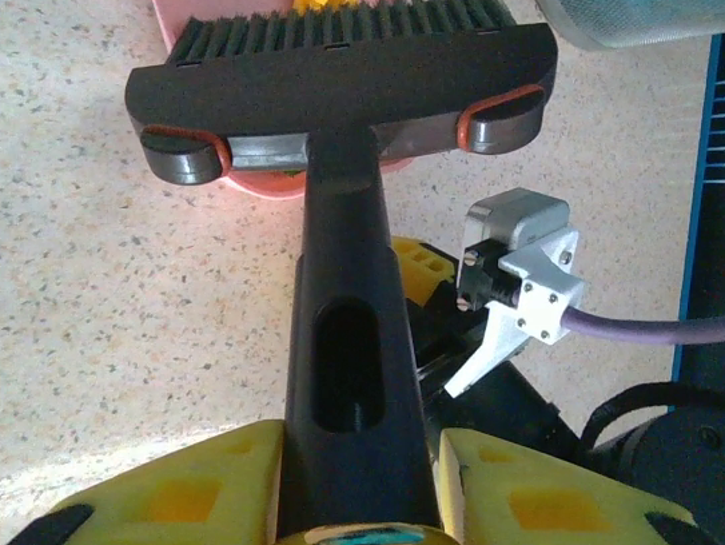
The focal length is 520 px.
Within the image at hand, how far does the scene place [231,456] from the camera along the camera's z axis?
7.8 centimetres

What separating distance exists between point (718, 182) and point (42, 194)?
662 millimetres

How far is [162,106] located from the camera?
0.153m

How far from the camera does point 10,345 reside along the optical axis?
21.7 cm

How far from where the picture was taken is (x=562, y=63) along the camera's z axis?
40.6cm

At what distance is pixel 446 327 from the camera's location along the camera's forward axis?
0.776 ft

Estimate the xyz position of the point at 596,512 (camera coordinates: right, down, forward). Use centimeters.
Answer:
(2.9, 3.0, 6.5)

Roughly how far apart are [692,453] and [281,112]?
16.4 cm

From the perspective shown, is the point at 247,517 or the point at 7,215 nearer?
the point at 247,517

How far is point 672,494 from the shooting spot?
0.512 ft

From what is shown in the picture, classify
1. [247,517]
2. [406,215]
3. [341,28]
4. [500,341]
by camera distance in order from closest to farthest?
[247,517]
[341,28]
[500,341]
[406,215]

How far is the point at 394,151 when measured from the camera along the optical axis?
0.153m

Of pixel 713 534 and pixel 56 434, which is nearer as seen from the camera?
pixel 713 534

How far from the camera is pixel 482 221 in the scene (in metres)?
0.196

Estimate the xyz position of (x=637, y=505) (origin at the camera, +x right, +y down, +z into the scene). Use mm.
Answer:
(34, 29, 65)

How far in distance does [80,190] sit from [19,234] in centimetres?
3.0

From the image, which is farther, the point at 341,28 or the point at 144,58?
the point at 144,58

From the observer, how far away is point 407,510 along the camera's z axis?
0.244 ft

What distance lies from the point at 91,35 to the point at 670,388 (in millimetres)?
273

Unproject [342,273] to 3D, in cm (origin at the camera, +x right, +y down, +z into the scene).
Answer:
(-0.4, 0.0, 10.5)

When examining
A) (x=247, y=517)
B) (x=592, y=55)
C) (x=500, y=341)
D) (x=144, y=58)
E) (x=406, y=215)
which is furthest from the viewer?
(x=592, y=55)

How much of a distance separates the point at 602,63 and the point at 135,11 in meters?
0.378

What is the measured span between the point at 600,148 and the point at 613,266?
0.114 metres
